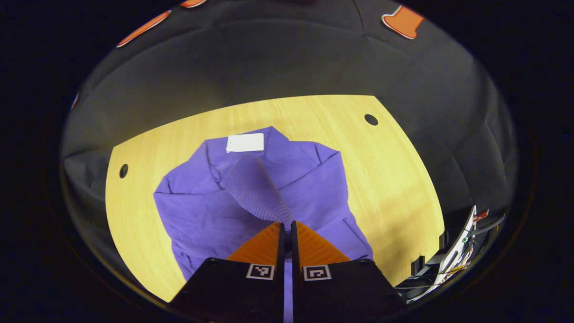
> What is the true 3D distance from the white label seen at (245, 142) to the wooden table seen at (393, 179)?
426 mm
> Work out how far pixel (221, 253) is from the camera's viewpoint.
233 mm
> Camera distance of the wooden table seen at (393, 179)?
355 mm
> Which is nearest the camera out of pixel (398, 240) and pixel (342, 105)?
pixel (398, 240)
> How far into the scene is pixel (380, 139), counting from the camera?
422 mm
